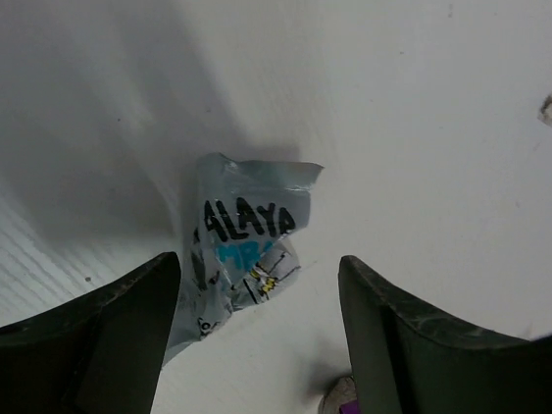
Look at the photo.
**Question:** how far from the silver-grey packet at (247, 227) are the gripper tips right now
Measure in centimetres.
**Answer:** 1.4cm

